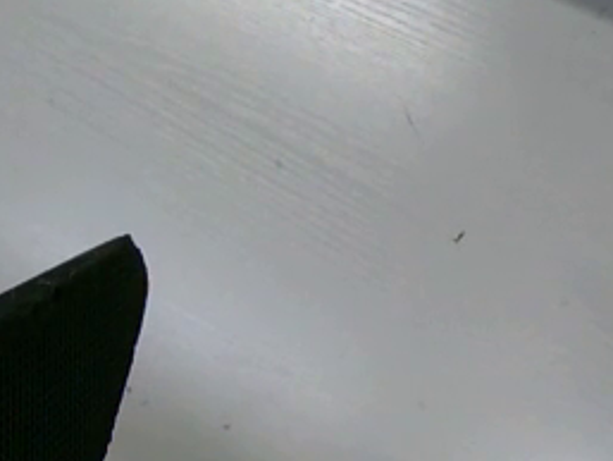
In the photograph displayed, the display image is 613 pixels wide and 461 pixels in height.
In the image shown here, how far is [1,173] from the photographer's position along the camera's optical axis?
53.7cm

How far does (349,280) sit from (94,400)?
1.150ft

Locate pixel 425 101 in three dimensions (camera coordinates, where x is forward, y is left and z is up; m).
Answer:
(0.462, -0.060, 0.064)

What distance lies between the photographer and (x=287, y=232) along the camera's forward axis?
49.2 cm

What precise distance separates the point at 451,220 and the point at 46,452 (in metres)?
0.359

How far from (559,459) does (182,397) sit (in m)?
0.199

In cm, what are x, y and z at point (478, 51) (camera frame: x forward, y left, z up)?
(45.2, -8.5, 8.8)

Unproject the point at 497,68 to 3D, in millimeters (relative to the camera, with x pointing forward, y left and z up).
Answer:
(450, -94, 80)

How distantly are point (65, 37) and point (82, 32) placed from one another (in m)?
0.010

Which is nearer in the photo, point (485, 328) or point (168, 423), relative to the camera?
point (485, 328)

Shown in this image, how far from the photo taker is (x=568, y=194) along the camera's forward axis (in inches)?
17.56

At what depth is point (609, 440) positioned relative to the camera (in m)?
0.453

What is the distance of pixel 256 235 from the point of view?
1.630ft

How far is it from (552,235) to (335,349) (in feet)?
0.413

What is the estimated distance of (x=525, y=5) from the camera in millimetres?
442

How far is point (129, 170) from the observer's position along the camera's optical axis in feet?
1.687

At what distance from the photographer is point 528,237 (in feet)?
1.491

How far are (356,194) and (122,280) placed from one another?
336mm

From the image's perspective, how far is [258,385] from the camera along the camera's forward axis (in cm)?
50.5
